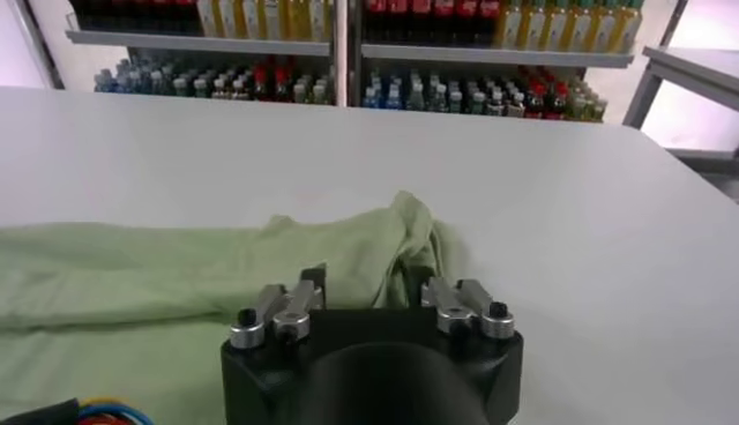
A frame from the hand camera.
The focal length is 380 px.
* **farther from camera (the surface at (23,382) vs the surface at (104,159)):** the surface at (104,159)
* **range to the surface at (604,235):** 32.5 centimeters
* **the surface at (291,151) z distance from camera:** 42.6 centimeters
